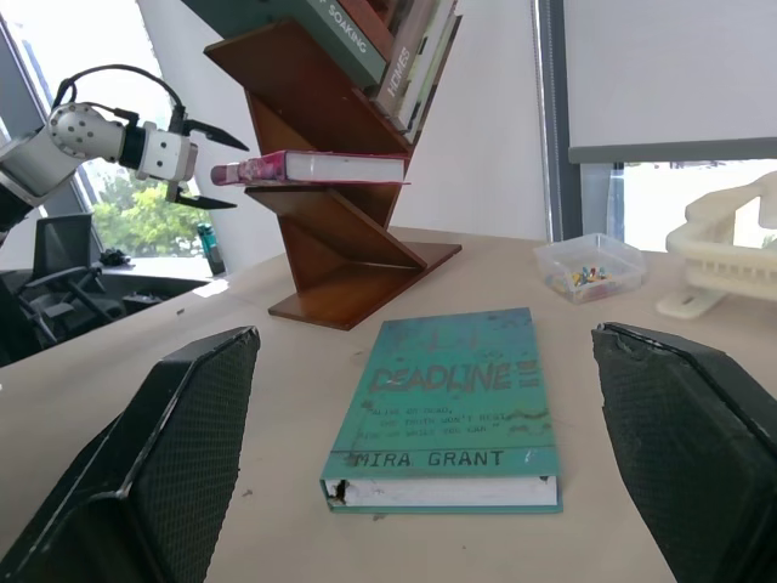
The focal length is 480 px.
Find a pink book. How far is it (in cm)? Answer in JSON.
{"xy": [287, 167], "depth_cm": 45.5}
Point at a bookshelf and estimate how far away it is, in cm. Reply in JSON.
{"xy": [349, 264], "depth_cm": 75.3}
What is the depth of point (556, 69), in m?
0.803
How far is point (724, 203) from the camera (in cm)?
44.5
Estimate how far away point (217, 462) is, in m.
0.078
